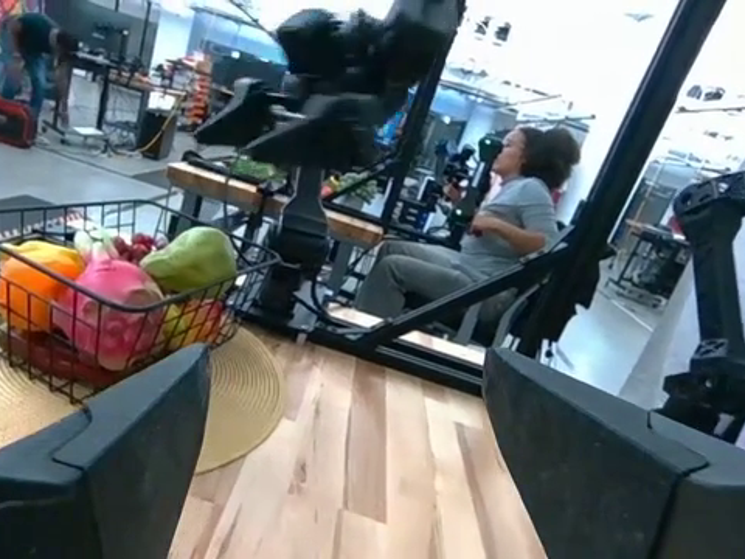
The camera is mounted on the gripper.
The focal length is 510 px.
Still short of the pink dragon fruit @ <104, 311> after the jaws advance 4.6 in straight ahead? yes
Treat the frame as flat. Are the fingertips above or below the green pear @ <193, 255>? In the frame, the fingertips are below the green pear @ <193, 255>.
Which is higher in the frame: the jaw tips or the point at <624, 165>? The point at <624, 165> is higher in the frame.
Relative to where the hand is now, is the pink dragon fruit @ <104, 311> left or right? Left.
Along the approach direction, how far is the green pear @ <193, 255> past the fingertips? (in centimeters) The green pear @ <193, 255>: 38.2 cm.
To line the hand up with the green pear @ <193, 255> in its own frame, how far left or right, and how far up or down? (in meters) Move the gripper 0.130 m left and 0.089 m down.
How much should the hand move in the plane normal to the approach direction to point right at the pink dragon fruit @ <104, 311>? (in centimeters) It's 17.8 cm left and 10.4 cm down.
